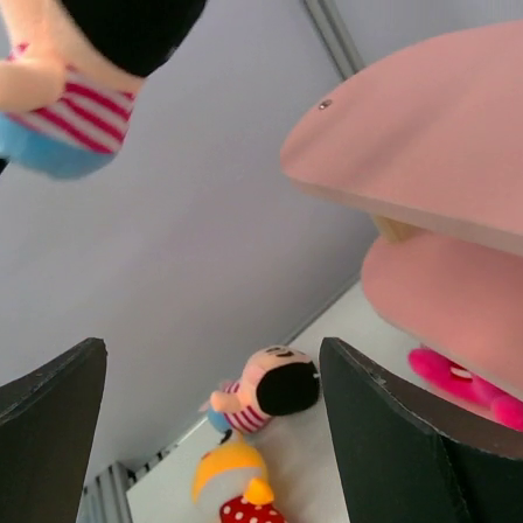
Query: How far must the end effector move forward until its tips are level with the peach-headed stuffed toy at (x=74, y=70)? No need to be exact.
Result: ~15 centimetres.
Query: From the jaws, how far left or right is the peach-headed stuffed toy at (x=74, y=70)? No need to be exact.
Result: 7 centimetres to the left.
